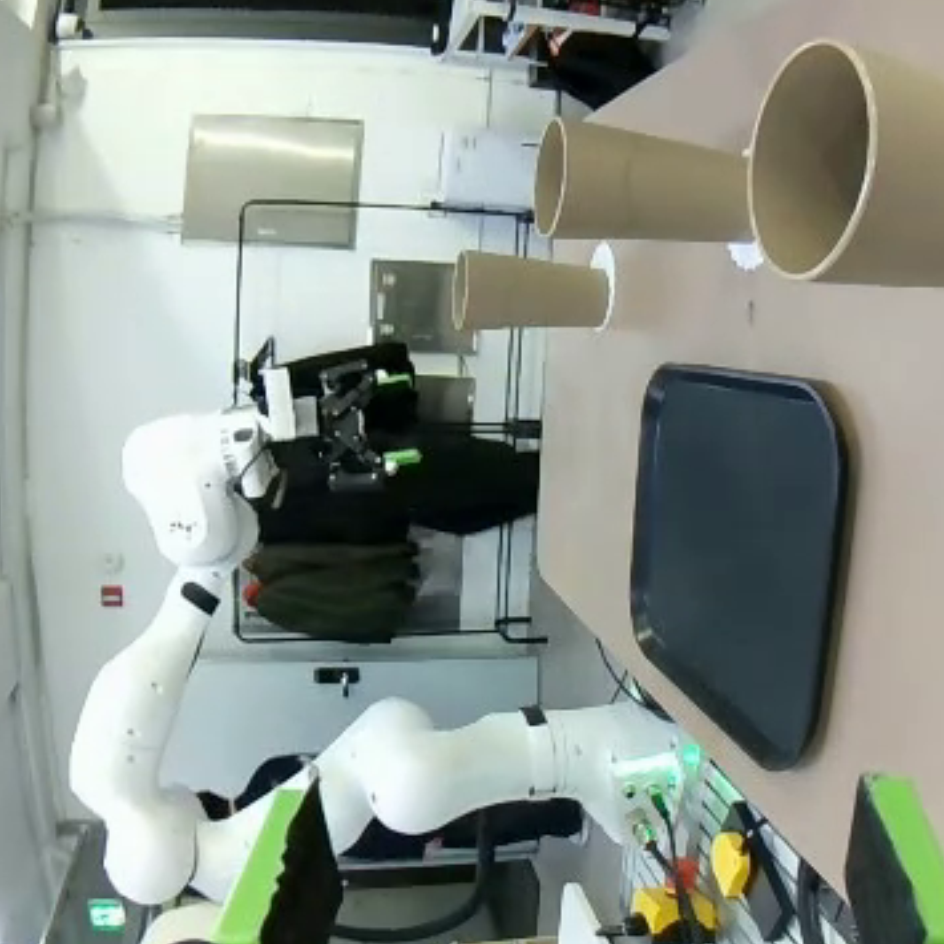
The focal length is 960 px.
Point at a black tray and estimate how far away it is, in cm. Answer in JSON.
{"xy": [740, 450], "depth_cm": 70.9}
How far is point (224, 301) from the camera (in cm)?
406.1
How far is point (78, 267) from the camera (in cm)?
385.9
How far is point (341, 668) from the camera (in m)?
4.426
